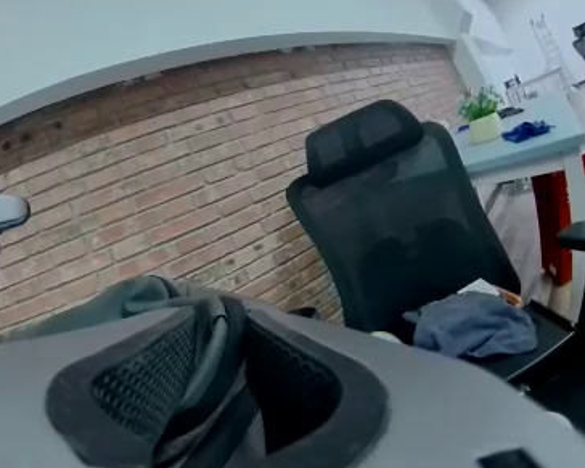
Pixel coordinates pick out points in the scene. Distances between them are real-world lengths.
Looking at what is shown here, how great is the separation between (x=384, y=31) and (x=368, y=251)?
130.4cm

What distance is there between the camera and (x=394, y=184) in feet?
2.289

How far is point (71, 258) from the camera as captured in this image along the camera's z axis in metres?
0.524

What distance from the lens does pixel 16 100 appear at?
320mm

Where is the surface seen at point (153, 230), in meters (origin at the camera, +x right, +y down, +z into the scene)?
(-0.416, 0.000, 0.655)

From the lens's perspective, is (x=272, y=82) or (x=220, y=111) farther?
(x=272, y=82)

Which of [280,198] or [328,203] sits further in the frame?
[280,198]

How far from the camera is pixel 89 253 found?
55.3 cm

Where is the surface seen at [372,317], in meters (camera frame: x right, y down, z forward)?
(0.218, 0.224, 0.670)

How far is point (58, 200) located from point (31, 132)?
0.844 ft

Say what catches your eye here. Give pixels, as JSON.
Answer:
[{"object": "thick dark padded strap", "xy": [203, 435]}]

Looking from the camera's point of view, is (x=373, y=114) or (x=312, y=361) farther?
(x=373, y=114)

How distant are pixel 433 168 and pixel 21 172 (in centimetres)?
123.8

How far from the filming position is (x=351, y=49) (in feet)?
3.765

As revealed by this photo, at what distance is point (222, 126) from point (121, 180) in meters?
0.397

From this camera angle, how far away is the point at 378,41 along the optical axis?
3.918 feet

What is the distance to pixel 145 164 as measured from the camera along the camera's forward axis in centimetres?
63.6

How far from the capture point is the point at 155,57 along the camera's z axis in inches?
21.08
